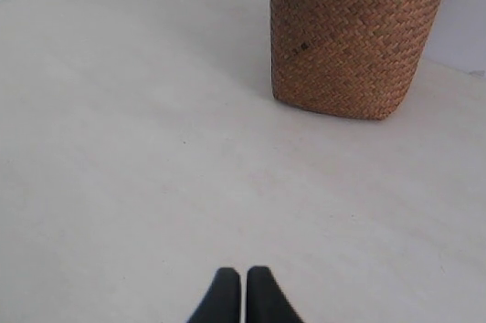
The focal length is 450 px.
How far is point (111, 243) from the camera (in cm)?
44.4
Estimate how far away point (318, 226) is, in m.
0.452
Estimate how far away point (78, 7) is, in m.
0.829
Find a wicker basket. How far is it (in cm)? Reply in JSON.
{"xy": [350, 42], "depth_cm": 49.3}
